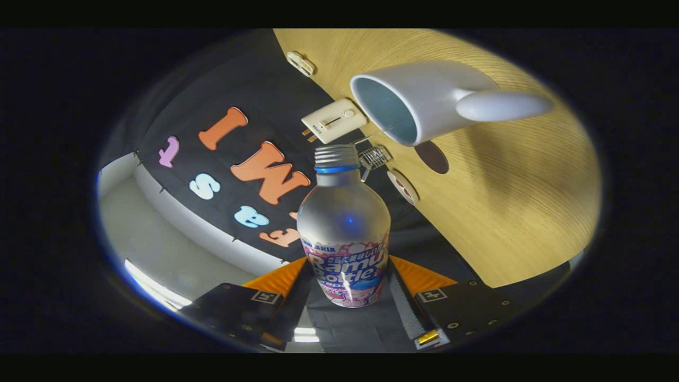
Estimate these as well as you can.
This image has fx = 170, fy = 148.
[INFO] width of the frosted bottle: 61 millimeters
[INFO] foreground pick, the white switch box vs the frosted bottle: The frosted bottle
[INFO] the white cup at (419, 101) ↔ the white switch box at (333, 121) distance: 420 millimeters
